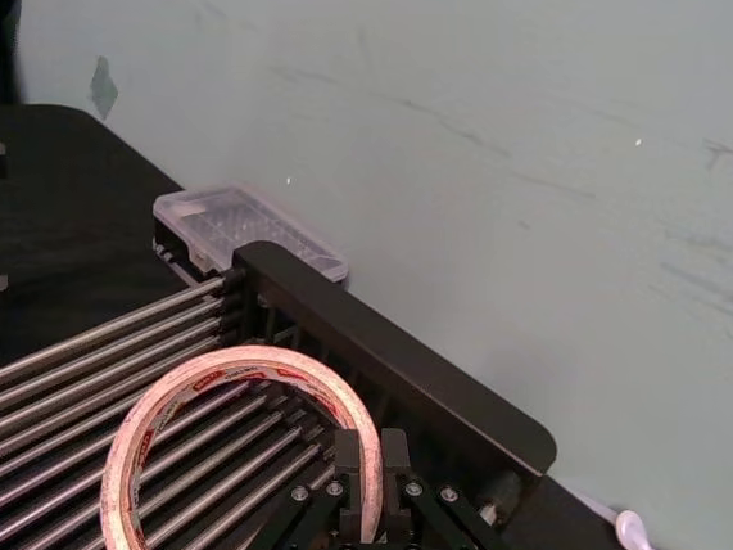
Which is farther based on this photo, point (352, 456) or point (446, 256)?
point (446, 256)

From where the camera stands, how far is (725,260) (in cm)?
24.4

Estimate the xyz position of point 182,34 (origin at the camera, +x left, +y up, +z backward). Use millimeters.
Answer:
(173, 227, -475)

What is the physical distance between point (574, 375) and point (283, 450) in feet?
0.601

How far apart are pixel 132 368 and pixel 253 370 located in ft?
0.426

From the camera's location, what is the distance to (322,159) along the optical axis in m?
0.402

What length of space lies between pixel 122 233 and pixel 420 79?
0.980ft

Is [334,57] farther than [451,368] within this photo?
Yes

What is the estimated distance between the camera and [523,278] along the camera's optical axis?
0.317 metres

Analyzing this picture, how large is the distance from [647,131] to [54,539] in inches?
13.34

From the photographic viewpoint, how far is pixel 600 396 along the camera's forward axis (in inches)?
12.08

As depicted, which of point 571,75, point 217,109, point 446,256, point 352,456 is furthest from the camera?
point 217,109

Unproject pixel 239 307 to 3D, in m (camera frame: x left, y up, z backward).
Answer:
(0.083, -0.021, -0.326)

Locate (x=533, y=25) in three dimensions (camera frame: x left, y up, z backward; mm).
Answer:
(-87, 131, -270)

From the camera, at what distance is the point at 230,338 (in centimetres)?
33.6

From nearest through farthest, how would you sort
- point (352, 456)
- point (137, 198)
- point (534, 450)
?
point (352, 456) → point (534, 450) → point (137, 198)

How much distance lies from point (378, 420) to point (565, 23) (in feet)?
0.749

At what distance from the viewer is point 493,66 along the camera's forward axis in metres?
0.290

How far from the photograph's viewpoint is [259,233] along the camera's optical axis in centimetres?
41.3

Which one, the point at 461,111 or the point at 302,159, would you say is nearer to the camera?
the point at 461,111

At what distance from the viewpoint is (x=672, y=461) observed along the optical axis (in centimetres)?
28.9

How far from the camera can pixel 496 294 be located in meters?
0.334

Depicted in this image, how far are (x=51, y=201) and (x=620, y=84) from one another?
1.573 ft
